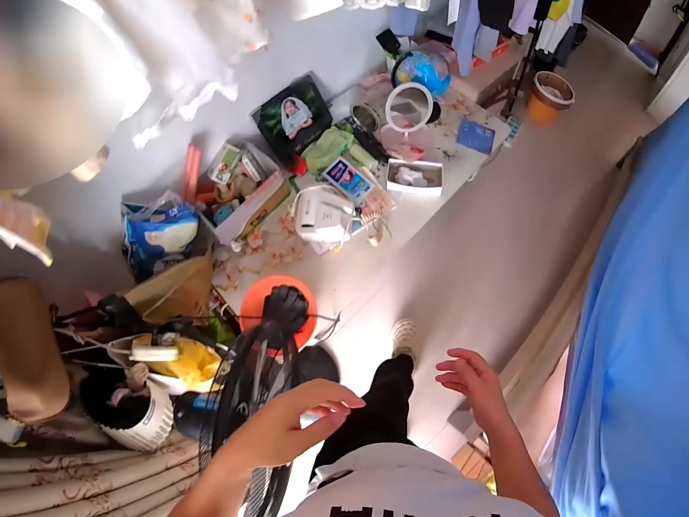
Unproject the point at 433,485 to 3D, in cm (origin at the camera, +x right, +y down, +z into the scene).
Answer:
(11.2, 29.6, 33.1)

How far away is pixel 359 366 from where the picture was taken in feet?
3.78

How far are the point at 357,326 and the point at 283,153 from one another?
0.68 metres

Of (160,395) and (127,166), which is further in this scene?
(127,166)

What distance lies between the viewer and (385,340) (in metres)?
1.16

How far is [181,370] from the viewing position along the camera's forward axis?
2.090 ft

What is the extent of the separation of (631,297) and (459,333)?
0.79 metres

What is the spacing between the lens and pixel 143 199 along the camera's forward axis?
2.360ft

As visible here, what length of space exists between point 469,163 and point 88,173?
108.6 cm

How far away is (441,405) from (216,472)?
3.546ft

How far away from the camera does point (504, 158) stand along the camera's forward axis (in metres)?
1.47

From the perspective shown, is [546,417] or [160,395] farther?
[160,395]

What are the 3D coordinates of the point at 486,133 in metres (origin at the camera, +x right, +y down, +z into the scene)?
(0.521, -0.467, 1.045)

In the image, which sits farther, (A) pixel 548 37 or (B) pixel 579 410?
(A) pixel 548 37

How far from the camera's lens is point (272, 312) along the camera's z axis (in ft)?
2.97

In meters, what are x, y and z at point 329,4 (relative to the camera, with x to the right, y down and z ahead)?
(-0.025, -0.326, 0.318)

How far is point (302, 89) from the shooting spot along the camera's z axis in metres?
0.96

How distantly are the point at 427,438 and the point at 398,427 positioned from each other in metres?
0.55

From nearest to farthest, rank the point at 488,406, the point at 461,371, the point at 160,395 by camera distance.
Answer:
the point at 488,406 → the point at 461,371 → the point at 160,395

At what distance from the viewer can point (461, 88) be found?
116.0cm

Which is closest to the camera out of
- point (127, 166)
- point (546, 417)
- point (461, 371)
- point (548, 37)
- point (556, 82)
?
point (461, 371)

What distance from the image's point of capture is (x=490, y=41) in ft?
2.17

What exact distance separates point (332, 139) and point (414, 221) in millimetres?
388
